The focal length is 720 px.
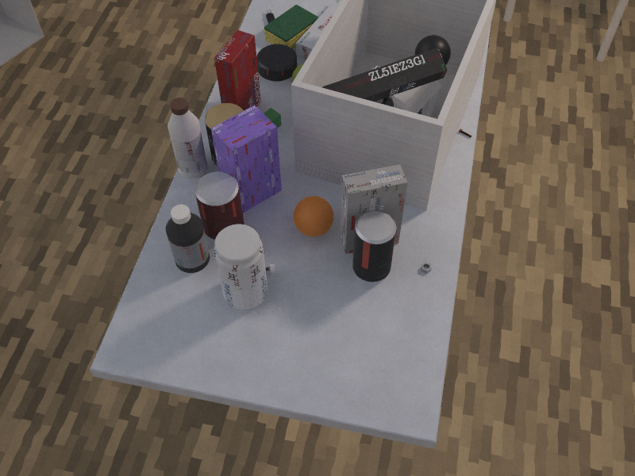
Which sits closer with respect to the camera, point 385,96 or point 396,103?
point 385,96

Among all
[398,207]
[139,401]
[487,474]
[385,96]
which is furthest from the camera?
[139,401]

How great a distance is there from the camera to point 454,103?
121.1 centimetres

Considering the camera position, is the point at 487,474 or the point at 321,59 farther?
the point at 487,474

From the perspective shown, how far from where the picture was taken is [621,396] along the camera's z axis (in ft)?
6.177

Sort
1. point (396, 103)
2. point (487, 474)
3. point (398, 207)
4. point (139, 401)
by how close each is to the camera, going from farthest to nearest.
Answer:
point (139, 401), point (487, 474), point (396, 103), point (398, 207)

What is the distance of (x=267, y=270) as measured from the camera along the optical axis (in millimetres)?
1242

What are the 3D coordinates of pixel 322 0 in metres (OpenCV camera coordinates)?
(0.012, -0.552, 1.682)

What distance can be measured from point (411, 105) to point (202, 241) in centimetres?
46.5

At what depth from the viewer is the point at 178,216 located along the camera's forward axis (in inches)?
45.30

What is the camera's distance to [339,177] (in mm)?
1344

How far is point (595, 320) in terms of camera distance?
2011 millimetres

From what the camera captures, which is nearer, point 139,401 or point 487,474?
point 487,474

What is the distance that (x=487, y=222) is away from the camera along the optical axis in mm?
2210

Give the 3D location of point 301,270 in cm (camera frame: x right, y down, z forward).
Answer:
(-2.8, 5.6, 125.1)

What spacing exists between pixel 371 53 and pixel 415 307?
0.632 m

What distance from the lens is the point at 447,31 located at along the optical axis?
1451 mm

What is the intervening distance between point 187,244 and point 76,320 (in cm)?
98.4

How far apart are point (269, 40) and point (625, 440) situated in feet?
4.289

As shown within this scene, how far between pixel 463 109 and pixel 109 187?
1.289m

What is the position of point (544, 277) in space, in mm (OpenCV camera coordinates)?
(658, 114, 2095)

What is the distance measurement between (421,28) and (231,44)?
399 millimetres

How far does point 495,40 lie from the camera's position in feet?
8.847
